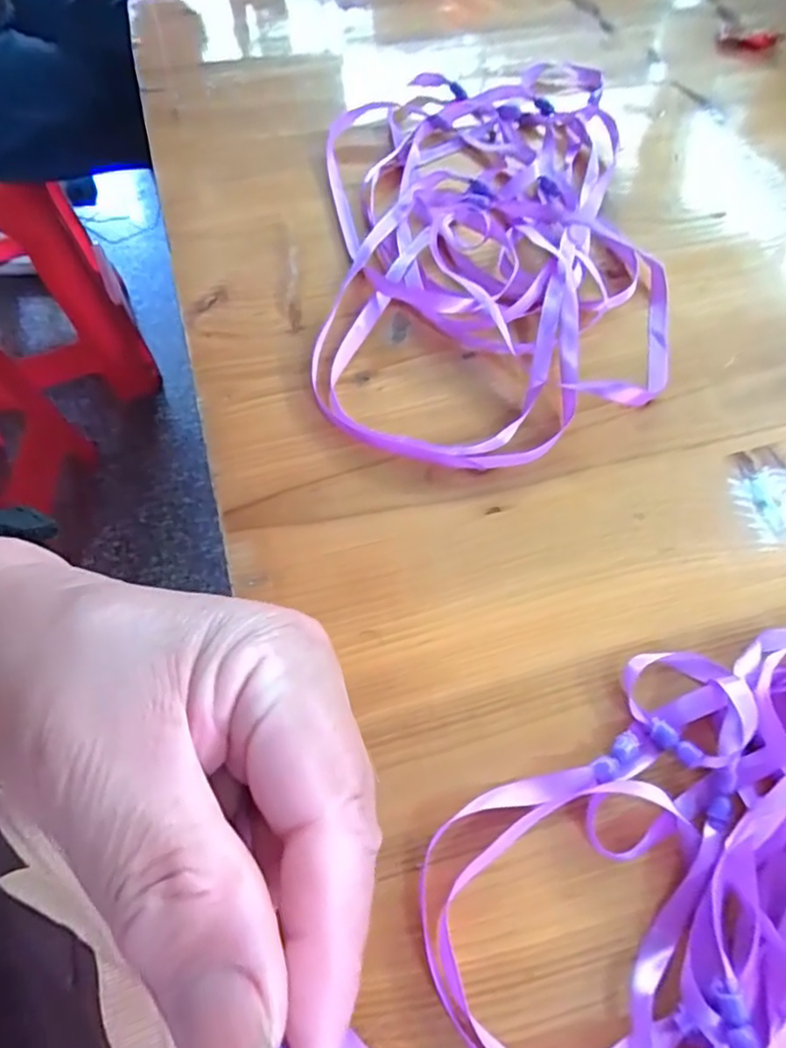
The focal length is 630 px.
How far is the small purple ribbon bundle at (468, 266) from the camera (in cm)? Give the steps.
Edges: (526, 70), (524, 464)
Real span ~ 24.8 cm
Apparent span = sqrt((526 - 524)**2 + (464 - 70)**2) = 394 px
Depth = focal length * real span / apparent span = 630 * 24.8 / 394 = 39.7 cm
